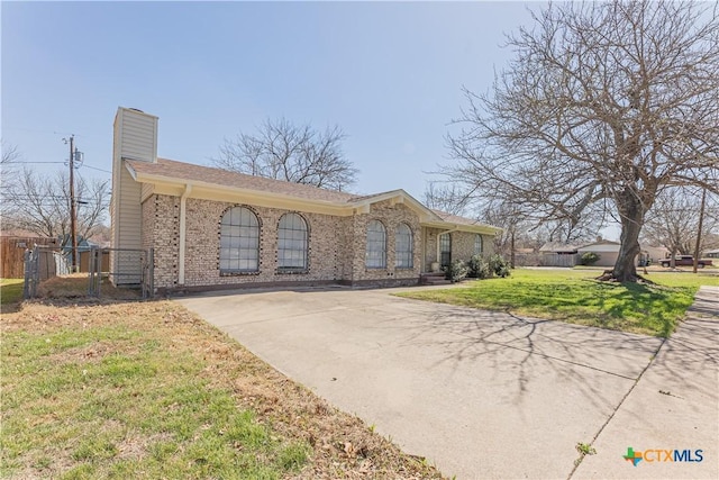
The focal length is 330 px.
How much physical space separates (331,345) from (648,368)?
13.3 feet

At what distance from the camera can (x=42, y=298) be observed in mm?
8047

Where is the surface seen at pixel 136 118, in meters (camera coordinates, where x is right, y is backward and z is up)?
(-7.79, -11.59, 4.24)

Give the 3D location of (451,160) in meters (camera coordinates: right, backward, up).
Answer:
(3.17, -11.48, 2.76)

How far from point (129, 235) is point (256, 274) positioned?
466 centimetres

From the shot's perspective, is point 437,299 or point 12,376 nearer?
point 12,376

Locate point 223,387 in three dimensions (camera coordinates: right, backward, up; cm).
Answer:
(-137, -333, -148)

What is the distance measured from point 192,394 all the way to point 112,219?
475 inches

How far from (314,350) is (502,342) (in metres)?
2.95

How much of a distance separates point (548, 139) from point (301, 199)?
7908mm

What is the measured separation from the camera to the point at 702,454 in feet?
7.68

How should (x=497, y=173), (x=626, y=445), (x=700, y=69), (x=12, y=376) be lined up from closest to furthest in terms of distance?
(x=626, y=445), (x=12, y=376), (x=700, y=69), (x=497, y=173)

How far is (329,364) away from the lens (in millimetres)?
4082

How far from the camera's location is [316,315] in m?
7.04

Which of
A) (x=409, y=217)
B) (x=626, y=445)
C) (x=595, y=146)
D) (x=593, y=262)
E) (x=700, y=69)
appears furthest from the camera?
(x=593, y=262)

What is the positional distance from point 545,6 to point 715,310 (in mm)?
9295

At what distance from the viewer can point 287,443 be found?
240 centimetres

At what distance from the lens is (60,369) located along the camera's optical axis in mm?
3758

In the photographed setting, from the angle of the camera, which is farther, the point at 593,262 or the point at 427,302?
the point at 593,262

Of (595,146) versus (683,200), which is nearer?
(595,146)

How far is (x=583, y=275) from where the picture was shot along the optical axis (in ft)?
72.0

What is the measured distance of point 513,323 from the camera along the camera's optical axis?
6.68m

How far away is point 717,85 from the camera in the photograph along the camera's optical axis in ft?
22.5
